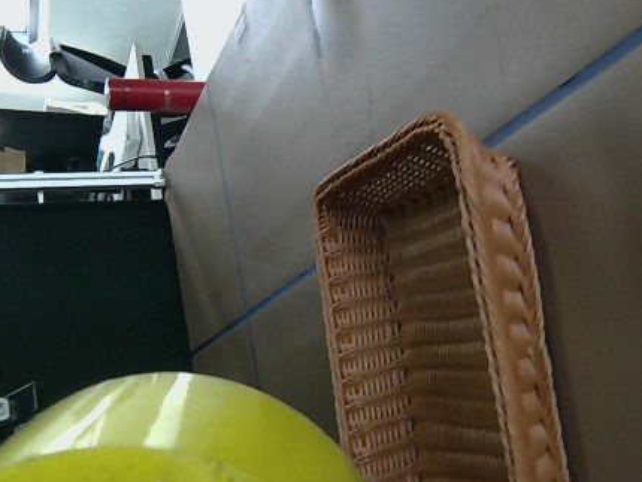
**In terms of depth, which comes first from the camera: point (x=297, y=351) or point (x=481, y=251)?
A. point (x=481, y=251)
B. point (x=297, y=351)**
A. point (x=481, y=251)

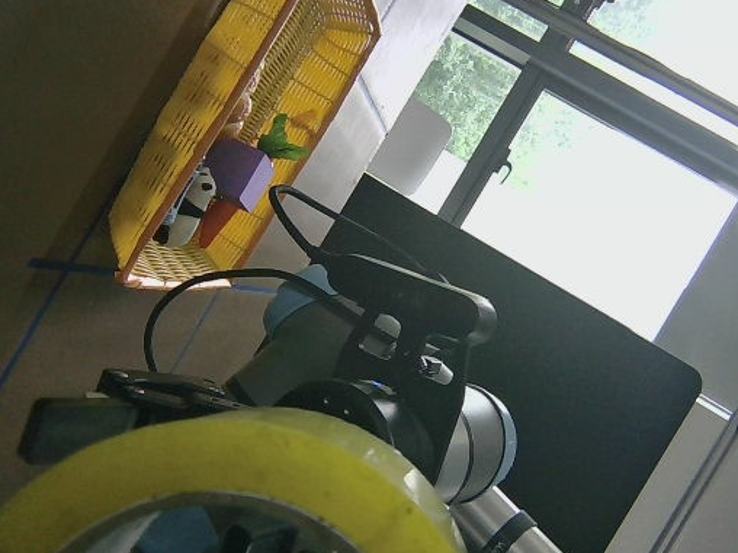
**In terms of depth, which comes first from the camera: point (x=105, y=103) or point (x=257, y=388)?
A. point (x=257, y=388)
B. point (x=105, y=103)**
A. point (x=257, y=388)

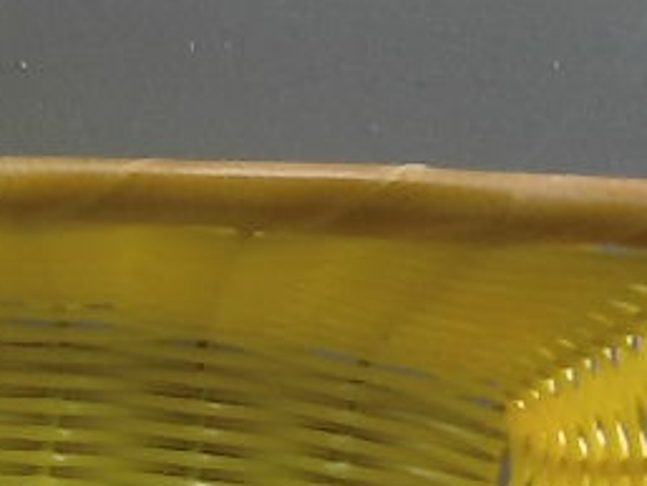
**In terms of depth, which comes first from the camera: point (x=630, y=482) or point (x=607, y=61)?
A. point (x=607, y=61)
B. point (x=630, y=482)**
B. point (x=630, y=482)

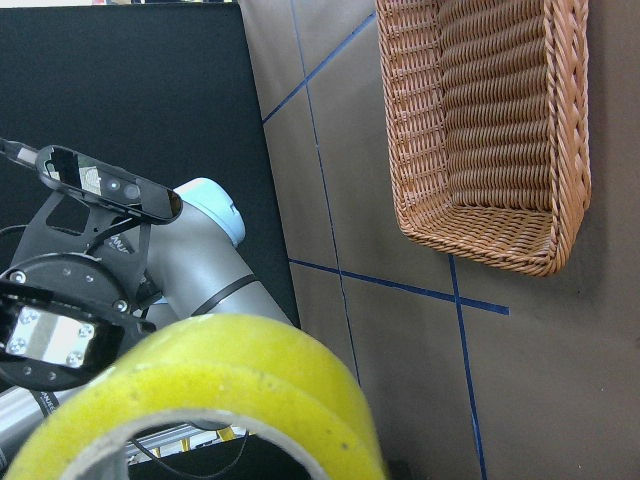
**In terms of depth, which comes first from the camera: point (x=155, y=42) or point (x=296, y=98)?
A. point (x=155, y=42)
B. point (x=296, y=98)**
B. point (x=296, y=98)

